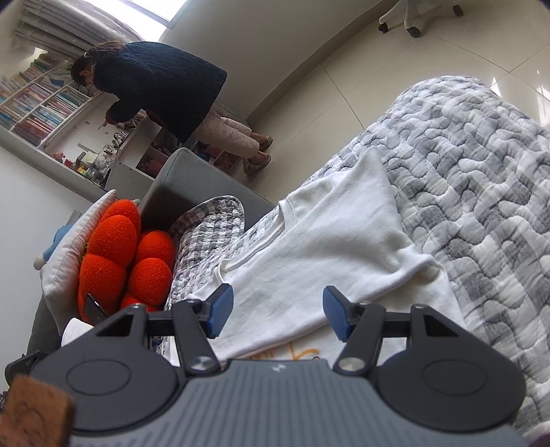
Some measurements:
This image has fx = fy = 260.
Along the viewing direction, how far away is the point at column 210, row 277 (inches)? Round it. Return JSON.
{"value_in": 15}
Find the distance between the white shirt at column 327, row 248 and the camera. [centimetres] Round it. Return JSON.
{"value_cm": 21}
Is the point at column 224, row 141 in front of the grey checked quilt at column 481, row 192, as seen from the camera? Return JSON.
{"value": false}
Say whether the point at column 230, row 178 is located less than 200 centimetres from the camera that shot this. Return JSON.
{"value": true}
